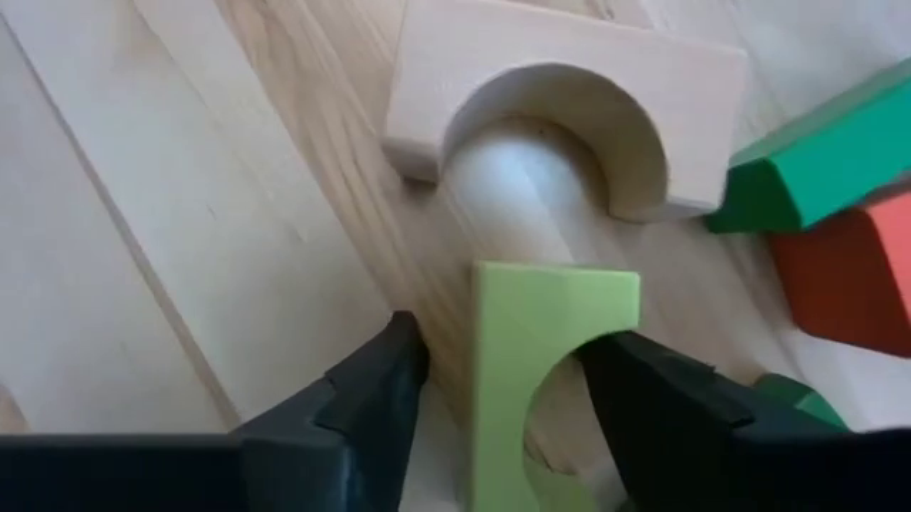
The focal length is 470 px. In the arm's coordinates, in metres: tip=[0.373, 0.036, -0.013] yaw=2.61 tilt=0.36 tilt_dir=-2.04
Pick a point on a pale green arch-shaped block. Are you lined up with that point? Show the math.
Pale green arch-shaped block: pixel (548, 306)
Going straight down, the gripper lands at: (508, 337)
Offset right in the picture ≈ 0.004 m
Offset up in the picture ≈ 0.011 m
Picture right, in the arm's axes = (cos(yaw), sin(yaw)) = (cos(2.61), sin(2.61)) = (-0.862, 0.507)
Picture up, in the arm's axes = (-sin(yaw), cos(yaw)) = (-0.507, -0.862)
Move = offset right × picture right + offset up × picture up = 0.004 × (-0.862, 0.507) + 0.011 × (-0.507, -0.862) = (-0.009, -0.007) m
Target = tip + move = (0.373, 0.036) + (-0.009, -0.007) = (0.364, 0.029) m
Length of the move = √((-0.009)² + (-0.007)²) = 0.011 m
Lined up (within 0.02 m)? 0.011 < 0.02, so yes
